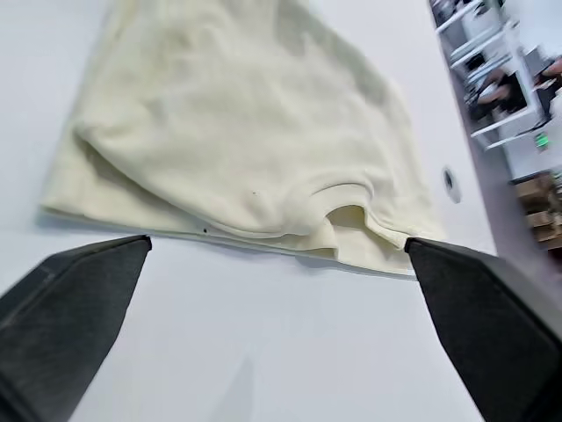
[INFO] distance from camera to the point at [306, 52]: 10.4 inches
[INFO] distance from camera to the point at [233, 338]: 5.8 inches
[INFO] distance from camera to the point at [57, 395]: 2.3 inches
